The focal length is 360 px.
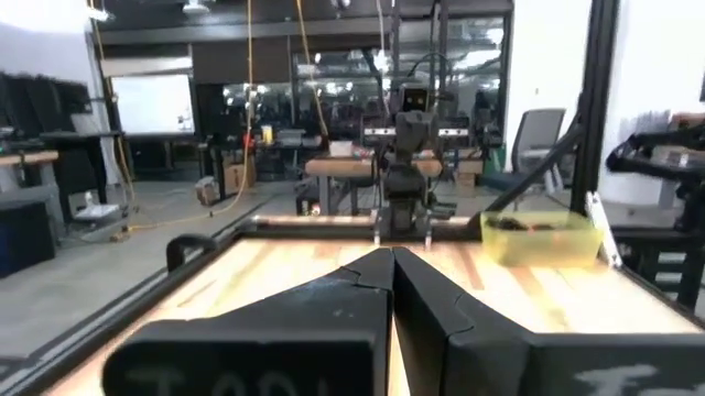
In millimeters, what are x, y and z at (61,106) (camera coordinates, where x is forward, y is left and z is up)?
(3400, 2841, 925)

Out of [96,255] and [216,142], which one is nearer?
[96,255]

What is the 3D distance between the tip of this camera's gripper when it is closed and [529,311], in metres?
0.46

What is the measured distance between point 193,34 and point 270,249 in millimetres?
4416

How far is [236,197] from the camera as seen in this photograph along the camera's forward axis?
14.099 ft

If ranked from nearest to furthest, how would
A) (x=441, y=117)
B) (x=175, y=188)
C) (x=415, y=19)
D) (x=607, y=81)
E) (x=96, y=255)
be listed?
1. (x=441, y=117)
2. (x=607, y=81)
3. (x=96, y=255)
4. (x=415, y=19)
5. (x=175, y=188)

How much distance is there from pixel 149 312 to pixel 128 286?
2221 mm

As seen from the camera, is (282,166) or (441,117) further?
(282,166)

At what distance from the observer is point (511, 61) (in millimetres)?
4241

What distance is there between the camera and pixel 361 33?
4225 mm

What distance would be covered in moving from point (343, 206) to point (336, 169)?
0.62 metres

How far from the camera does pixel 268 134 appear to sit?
160.00 inches

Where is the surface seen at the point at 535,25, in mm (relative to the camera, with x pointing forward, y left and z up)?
(4035, -2050, 2013)

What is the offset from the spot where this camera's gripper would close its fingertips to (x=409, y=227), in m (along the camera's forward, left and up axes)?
(0.654, -0.103, -0.035)

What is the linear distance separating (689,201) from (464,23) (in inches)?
166.61

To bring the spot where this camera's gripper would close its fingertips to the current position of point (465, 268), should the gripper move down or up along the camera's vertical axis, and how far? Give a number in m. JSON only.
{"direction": "down", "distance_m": 0.098}

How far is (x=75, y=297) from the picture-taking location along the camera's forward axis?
2.19m

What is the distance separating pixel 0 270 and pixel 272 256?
9.549ft

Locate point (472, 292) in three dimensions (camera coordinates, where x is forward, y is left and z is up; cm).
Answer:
(54.2, -17.6, -13.7)

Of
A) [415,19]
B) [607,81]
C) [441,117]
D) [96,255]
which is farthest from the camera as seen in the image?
[415,19]

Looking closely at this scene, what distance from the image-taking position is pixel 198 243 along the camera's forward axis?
27.00 inches

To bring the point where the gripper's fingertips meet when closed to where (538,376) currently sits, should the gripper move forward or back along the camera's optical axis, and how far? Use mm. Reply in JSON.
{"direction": "back", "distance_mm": 74}

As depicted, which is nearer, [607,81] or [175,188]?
[607,81]

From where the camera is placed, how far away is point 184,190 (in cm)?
487.2

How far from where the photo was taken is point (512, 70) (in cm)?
425.0

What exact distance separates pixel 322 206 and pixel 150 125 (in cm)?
327.1

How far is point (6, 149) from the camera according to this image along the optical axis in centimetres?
280.7
